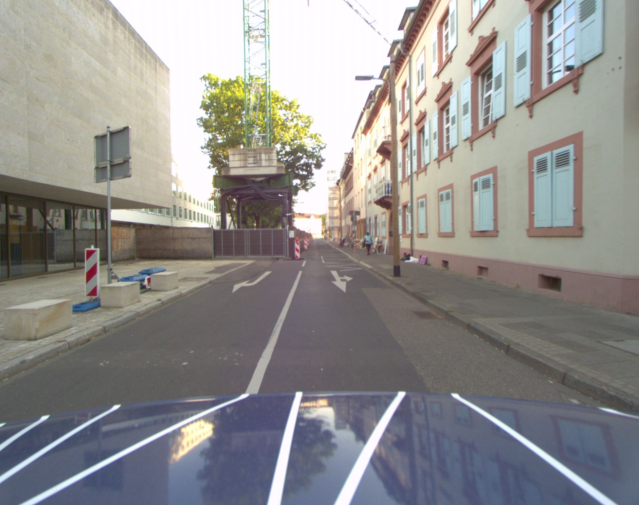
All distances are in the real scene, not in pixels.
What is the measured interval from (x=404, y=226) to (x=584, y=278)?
11.9 meters

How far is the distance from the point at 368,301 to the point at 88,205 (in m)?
12.6

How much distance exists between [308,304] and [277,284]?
3206mm

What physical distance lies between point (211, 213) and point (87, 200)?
64.8 meters

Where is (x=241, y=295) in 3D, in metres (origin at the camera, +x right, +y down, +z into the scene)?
(-2.27, 1.23, 8.66)

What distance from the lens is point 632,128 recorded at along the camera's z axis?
5123mm

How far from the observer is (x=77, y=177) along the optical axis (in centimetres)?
927

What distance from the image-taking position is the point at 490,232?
355 inches

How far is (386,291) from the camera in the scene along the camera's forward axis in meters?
9.25

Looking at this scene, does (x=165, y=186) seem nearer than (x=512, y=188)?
No

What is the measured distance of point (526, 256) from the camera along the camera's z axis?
25.1 ft

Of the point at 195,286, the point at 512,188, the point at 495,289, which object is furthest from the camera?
the point at 195,286

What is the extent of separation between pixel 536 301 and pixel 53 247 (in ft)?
78.0

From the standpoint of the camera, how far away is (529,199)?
747 cm

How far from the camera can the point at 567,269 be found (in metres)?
6.49

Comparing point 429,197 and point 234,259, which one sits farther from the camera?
point 234,259

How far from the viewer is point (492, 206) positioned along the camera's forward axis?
891cm

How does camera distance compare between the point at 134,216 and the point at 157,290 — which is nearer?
the point at 157,290

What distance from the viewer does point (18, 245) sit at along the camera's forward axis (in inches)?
685

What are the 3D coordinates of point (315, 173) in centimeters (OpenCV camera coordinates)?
(-80, -1177, 4474)

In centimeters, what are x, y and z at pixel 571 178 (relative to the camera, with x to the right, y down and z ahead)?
(490, -145, 625)

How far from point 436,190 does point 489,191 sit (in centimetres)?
399

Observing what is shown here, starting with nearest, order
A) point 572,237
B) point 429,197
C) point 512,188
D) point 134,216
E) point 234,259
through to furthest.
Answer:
point 572,237, point 512,188, point 429,197, point 234,259, point 134,216
